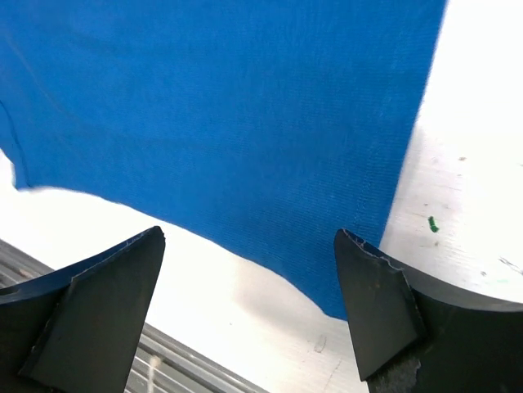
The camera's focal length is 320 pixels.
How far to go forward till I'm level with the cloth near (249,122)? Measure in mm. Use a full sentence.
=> Only counting the approach direction, the cloth is forward of the fingertip plane by 79mm.
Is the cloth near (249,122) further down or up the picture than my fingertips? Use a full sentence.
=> In the picture, the cloth near (249,122) appears further up.
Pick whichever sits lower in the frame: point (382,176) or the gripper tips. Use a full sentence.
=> In the frame, the gripper tips appear lower than point (382,176).
